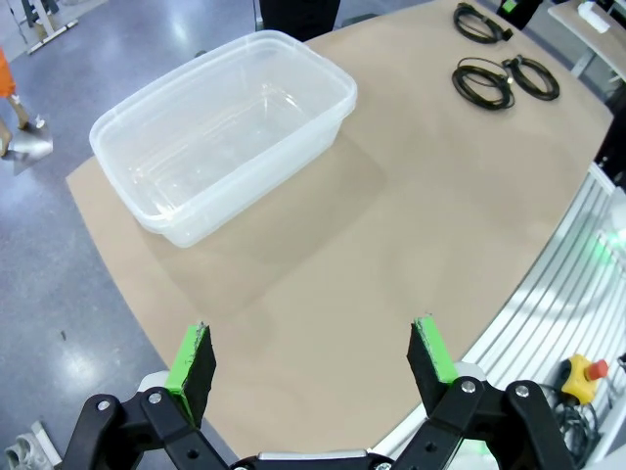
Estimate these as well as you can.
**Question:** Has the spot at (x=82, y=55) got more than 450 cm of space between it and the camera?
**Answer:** No

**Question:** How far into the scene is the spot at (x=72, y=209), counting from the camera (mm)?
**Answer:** The depth is 1422 mm.

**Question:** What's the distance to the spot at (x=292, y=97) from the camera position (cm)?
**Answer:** The camera is 55.0 cm from the spot at (x=292, y=97).

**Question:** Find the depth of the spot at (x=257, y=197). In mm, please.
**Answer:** Estimated at 481 mm.

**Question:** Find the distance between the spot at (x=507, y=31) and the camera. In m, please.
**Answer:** Approximately 0.743 m.

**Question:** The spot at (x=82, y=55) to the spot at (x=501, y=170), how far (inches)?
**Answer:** It's about 105.0 in.

